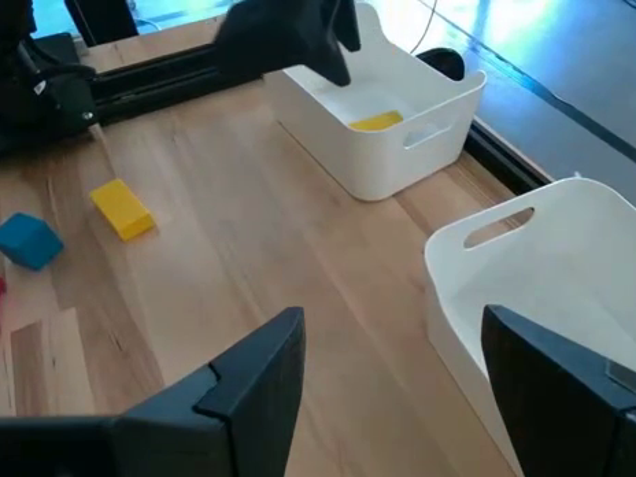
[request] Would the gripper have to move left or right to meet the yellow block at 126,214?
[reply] left
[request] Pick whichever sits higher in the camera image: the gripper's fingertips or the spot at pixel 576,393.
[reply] the gripper's fingertips
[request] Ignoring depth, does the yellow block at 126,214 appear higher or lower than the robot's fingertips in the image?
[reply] higher
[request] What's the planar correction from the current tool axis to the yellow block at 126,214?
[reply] 20.5 cm to the left, then 4.9 cm down
